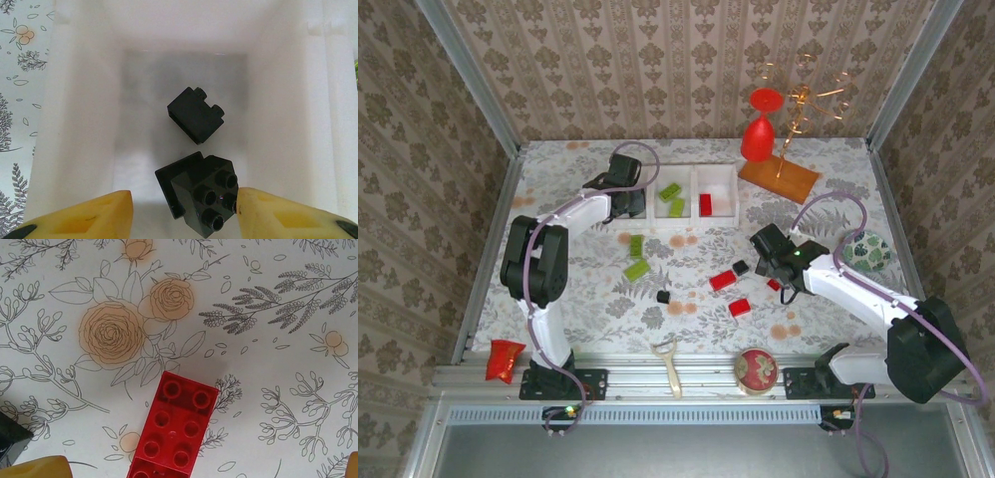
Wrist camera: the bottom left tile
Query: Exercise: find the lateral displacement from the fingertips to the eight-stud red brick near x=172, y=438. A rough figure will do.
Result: Maybe 2 cm left.
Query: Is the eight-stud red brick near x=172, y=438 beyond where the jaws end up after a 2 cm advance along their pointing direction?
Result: yes
